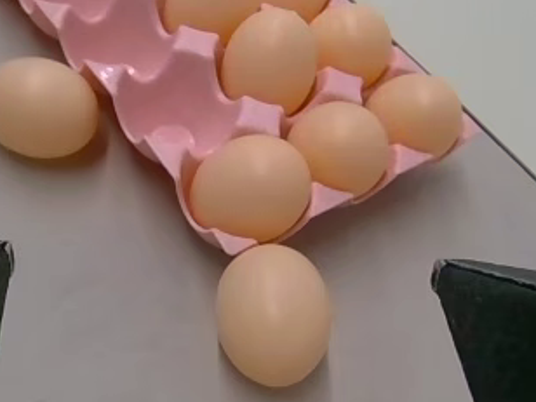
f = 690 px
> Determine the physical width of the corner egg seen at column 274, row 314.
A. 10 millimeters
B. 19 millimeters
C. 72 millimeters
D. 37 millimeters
D. 37 millimeters
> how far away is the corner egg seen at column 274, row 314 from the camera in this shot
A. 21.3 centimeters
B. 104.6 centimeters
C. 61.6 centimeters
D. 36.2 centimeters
A. 21.3 centimeters
